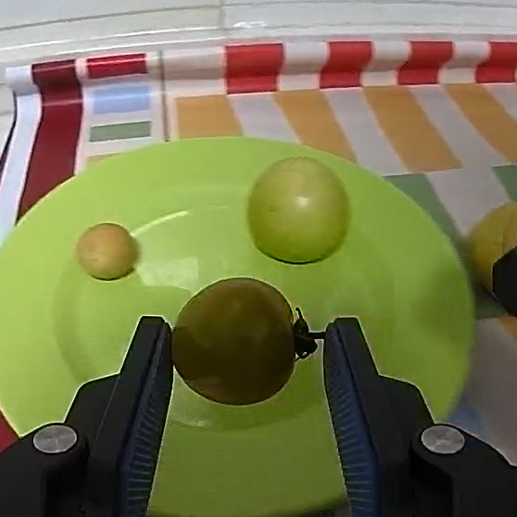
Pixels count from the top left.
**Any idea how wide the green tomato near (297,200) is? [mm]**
48 millimetres

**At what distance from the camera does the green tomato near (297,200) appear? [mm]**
258 millimetres

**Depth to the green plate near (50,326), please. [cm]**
23.3 centimetres

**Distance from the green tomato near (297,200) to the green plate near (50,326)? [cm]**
12.4 centimetres

